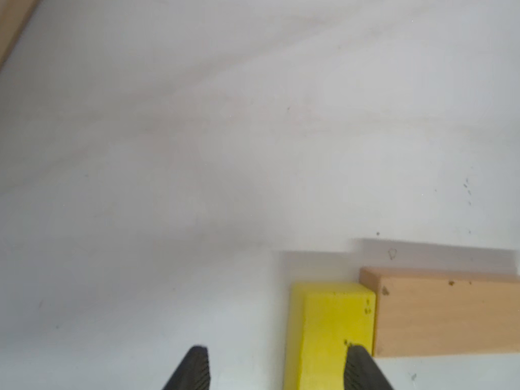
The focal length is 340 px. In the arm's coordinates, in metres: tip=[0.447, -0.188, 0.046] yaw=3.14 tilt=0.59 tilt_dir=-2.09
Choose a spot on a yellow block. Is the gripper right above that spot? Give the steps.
Yellow block: at (323, 383)
Spot straight below the gripper: (250, 322)
Error right in the picture ≈ 0.022 m
Error up in the picture ≈ -0.017 m
Picture right, in the arm's axes = (cos(yaw), sin(yaw)) = (cos(3.14), sin(3.14)) = (-1.000, 0.002)
Picture up, in the arm's axes = (-sin(yaw), cos(yaw)) = (-0.002, -1.000)
Move = error right × picture right + error up × picture up = 0.022 × (-1.000, 0.002) + (-0.017) × (-0.002, -1.000) = (-0.022, 0.017) m
Target = tip + move = (0.447, -0.188) + (-0.022, 0.017) = (0.425, -0.171) m
Distance to move = √((-0.022)² + 0.017²) = 0.028 m
Lined up (within 0.02 m)? 0.028 ≥ 0.02, so no
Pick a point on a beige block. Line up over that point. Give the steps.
Beige block: at (456, 315)
Spot straight below the gripper: (250, 322)
Error right in the picture ≈ 0.081 m
Error up in the picture ≈ -0.002 m
Picture right, in the arm's axes = (cos(yaw), sin(yaw)) = (cos(3.14), sin(3.14)) = (-1.000, 0.002)
Picture up, in the arm's axes = (-sin(yaw), cos(yaw)) = (-0.002, -1.000)
Move = error right × picture right + error up × picture up = 0.081 × (-1.000, 0.002) + (-0.002) × (-0.002, -1.000) = (-0.081, 0.002) m
Target = tip + move = (0.447, -0.188) + (-0.081, 0.002) = (0.366, -0.186) m
Distance to move = √((-0.081)² + 0.002²) = 0.081 m
Lined up before the move (within 0.02 m)? 0.081 ≥ 0.02, so no
